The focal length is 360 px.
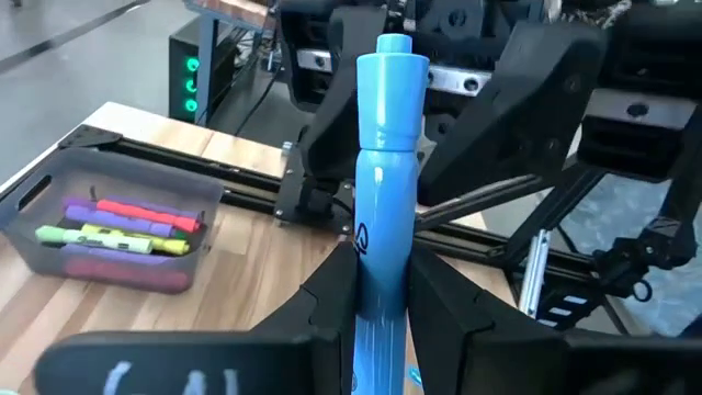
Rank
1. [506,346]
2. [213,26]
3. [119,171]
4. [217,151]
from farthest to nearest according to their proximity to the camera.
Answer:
[213,26]
[217,151]
[119,171]
[506,346]

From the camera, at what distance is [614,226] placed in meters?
2.397

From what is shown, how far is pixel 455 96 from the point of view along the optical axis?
0.163m

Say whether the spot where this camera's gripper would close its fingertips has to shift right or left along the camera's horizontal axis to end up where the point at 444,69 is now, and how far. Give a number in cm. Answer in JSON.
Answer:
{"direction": "right", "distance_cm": 2.9}

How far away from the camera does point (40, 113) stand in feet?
5.768

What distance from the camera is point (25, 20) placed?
2294mm

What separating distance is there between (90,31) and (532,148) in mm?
3283

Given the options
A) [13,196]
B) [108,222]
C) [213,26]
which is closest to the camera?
[13,196]

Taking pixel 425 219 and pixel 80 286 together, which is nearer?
pixel 80 286

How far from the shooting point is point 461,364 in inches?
2.44

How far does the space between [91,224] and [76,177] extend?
0.314ft

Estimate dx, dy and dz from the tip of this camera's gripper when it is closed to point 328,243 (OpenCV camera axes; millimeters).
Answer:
(-50, 47, 457)

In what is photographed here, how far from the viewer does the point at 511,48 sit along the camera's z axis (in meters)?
0.120

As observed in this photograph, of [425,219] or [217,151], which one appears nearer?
[425,219]

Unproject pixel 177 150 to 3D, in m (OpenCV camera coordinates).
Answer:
(-0.291, -0.083, 0.583)

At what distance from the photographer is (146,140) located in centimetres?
59.2

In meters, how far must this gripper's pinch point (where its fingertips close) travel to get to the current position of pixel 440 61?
0.098

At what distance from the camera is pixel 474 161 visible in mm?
109

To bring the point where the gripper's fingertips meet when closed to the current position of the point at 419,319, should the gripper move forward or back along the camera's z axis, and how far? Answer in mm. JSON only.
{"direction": "back", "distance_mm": 25}

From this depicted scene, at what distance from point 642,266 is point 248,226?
0.722m

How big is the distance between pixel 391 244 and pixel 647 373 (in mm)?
60

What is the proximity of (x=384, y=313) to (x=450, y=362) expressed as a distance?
31mm

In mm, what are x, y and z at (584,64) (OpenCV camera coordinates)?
(75, -45, 115)

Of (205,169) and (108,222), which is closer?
(108,222)

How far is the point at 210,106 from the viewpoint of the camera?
70.74 inches

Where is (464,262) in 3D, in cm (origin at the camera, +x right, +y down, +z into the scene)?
(19.9, 11.1, 63.7)

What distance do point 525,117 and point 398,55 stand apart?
0.064 metres
